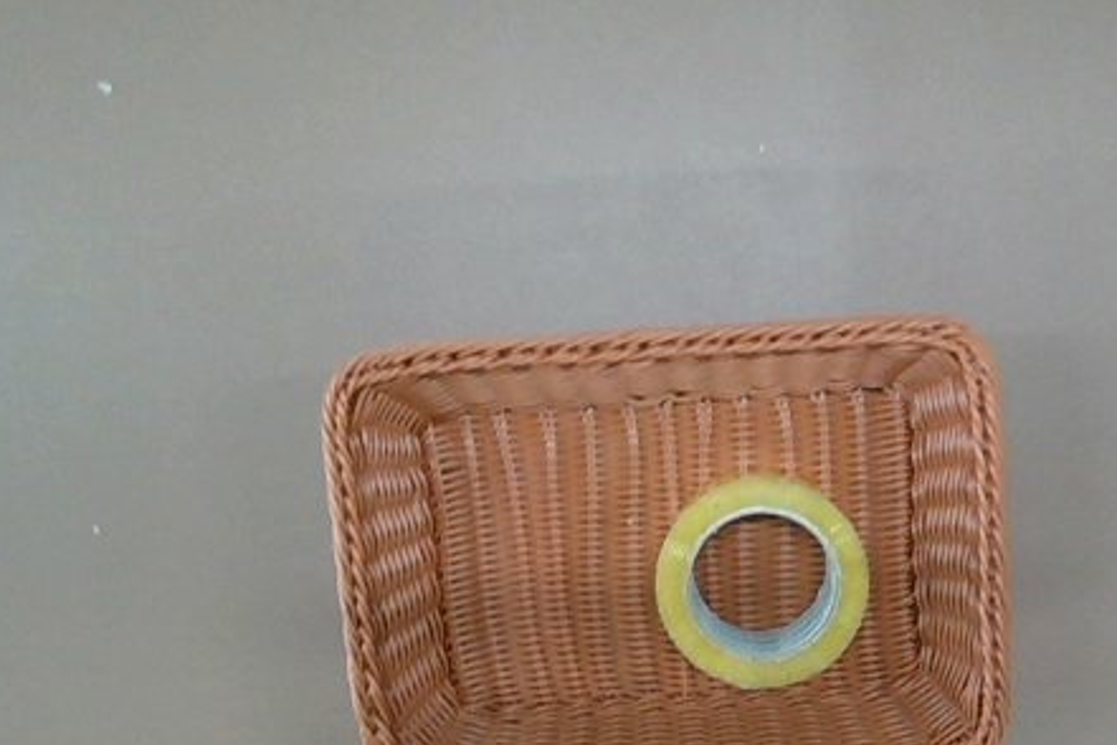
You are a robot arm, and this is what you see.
### How much distance lies between the basket seen at 515,482 and the tape seen at 796,649, point to point?
A) 27.7 centimetres
B) 18.1 centimetres
C) 42.4 centimetres
D) 65.0 centimetres
B

### Could you tell me the width of the tape?
A) 10.8 centimetres
B) 6.3 centimetres
A

### Estimate the camera's range to the basket.
A) 55.1 centimetres
B) 21.7 centimetres
C) 87.7 centimetres
D) 34.6 centimetres
A

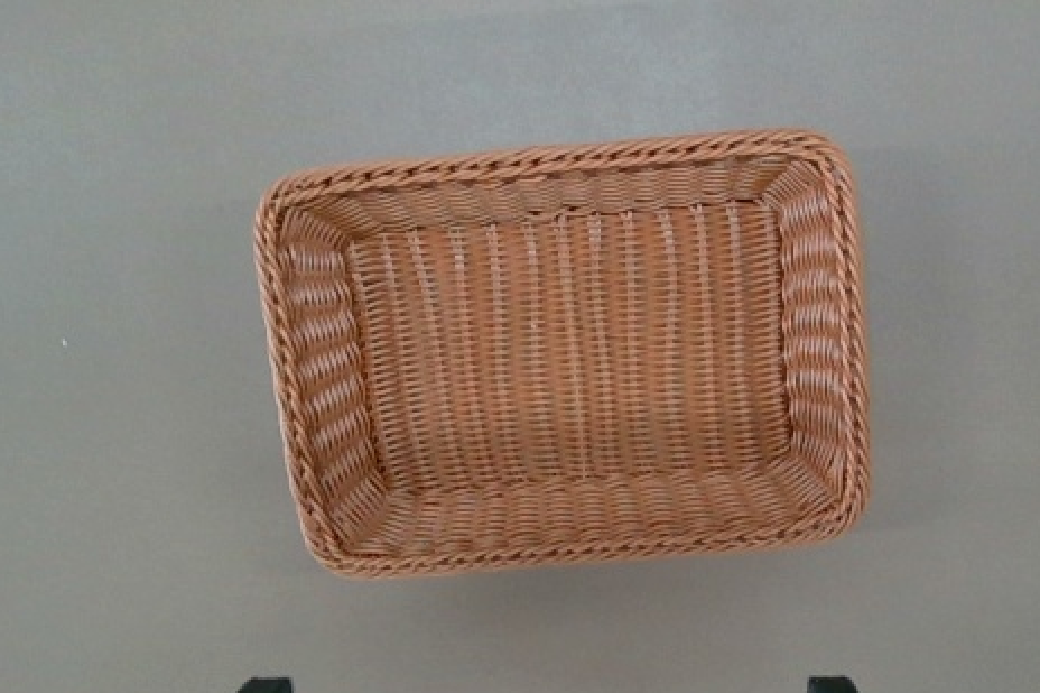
### Could you tell me the width of the basket?
A) 44.9 centimetres
B) 84.8 centimetres
C) 23.8 centimetres
C

### Estimate the camera's range to the basket.
A) 9.6 centimetres
B) 55.7 centimetres
C) 17.2 centimetres
D) 31.0 centimetres
B

